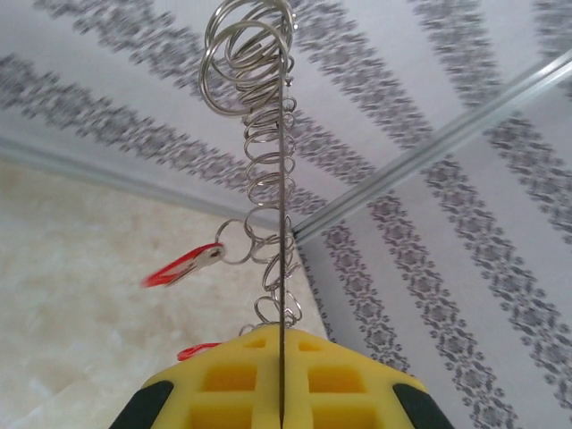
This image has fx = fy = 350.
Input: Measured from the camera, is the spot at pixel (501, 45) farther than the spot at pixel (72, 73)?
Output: yes
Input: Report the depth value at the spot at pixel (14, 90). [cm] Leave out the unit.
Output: 38.3
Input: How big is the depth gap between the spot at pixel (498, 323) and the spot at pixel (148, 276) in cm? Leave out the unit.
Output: 13.6
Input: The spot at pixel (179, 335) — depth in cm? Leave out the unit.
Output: 45.5
